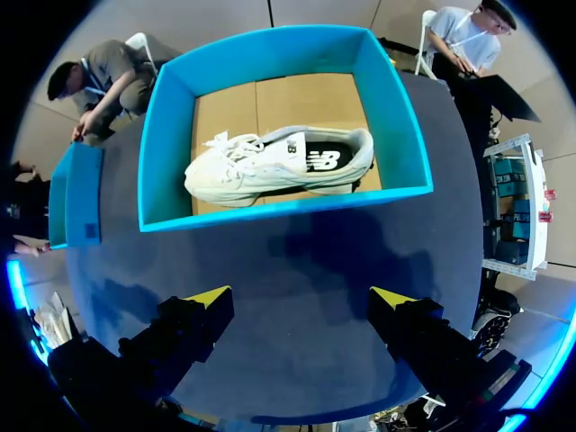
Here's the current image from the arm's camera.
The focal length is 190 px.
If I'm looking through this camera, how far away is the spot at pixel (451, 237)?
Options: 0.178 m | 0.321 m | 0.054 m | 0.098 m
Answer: 0.321 m
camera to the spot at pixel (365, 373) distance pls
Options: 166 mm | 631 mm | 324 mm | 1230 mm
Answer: 324 mm
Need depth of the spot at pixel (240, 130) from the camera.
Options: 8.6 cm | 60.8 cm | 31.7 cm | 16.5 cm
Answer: 31.7 cm
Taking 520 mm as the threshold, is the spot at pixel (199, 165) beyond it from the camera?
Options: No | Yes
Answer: No
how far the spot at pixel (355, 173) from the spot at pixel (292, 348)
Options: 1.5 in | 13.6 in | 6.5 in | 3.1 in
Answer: 13.6 in
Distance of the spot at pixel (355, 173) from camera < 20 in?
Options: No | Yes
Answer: Yes
